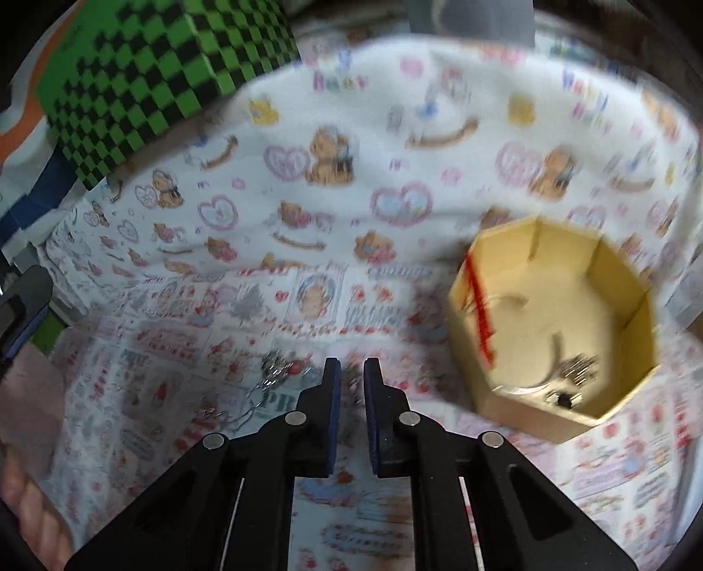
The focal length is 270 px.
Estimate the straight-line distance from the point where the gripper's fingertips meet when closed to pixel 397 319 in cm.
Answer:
4.8

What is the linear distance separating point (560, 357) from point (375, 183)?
0.478 feet

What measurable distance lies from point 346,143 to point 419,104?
44mm

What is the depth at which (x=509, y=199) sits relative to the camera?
13.3 centimetres

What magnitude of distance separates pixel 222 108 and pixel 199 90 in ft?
0.087

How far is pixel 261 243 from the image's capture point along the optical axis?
20.0 cm

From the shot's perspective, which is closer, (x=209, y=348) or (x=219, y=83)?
(x=219, y=83)

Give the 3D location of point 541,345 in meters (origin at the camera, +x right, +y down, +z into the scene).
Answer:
(0.108, 0.028, 0.124)

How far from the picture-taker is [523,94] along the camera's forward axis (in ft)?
0.264

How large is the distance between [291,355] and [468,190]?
0.478 ft

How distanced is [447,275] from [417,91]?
0.118 meters

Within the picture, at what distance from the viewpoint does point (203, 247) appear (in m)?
0.209

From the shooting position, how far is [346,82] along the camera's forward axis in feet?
0.322

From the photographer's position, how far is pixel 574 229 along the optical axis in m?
0.124

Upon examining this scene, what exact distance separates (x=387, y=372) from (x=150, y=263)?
274 millimetres

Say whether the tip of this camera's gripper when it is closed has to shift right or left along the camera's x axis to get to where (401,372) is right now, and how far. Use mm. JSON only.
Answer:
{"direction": "right", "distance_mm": 26}

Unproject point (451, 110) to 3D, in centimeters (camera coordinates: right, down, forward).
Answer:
(4.9, -9.0, 10.1)

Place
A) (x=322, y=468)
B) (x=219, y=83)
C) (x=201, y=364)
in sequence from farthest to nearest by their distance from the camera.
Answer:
1. (x=201, y=364)
2. (x=219, y=83)
3. (x=322, y=468)

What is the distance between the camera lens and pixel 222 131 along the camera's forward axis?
0.123 metres

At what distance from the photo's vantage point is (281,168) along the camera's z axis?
143 millimetres

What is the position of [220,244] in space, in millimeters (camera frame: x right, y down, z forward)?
(-110, -43, 204)

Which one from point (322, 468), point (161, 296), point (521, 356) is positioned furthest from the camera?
point (161, 296)

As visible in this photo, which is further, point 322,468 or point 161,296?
point 161,296

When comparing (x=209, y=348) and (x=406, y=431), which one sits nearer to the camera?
(x=406, y=431)

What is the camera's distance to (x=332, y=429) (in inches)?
3.04

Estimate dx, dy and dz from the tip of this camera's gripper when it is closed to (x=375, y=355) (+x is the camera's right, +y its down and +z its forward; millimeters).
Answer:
(12, -3, 22)

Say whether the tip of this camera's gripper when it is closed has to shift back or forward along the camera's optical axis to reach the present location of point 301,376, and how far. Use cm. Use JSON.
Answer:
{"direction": "forward", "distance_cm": 2.3}
